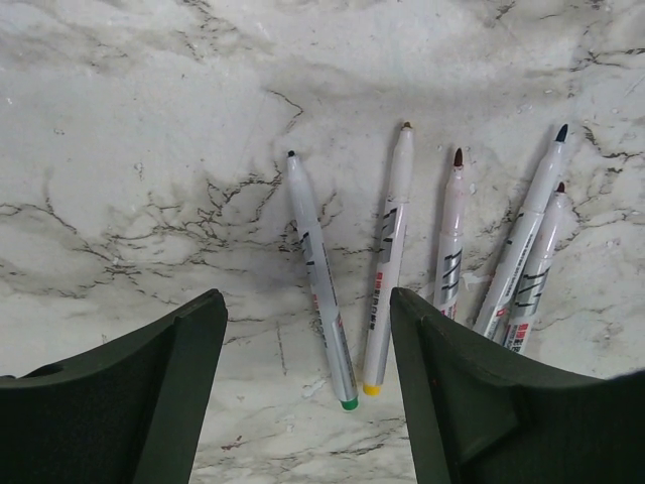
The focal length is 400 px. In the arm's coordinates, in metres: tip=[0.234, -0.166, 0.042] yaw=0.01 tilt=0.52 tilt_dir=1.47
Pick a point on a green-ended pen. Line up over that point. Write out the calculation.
Green-ended pen: at (320, 282)
Going straight down, the gripper lands at: (305, 272)
Gap right in the image ≈ 0.006 m
Gap up in the image ≈ -0.005 m
Image right, in the arm's axes = (cos(yaw), sin(yaw)) = (cos(0.01), sin(0.01)) = (1.000, 0.010)
Image up, in the arm's axes = (-sin(yaw), cos(yaw)) = (-0.010, 1.000)
Move = gap right * image right + gap up * image up = 0.006 * (1.000, 0.010) + (-0.005) * (-0.010, 1.000) = (0.006, -0.005) m
New position = tip + move = (0.234, -0.166) + (0.006, -0.005) = (0.240, -0.171) m
Distance to move = sqrt(0.006^2 + (-0.005)^2) = 0.008 m
Lined up to begin with (within 0.02 m)? 0.008 < 0.02, so yes
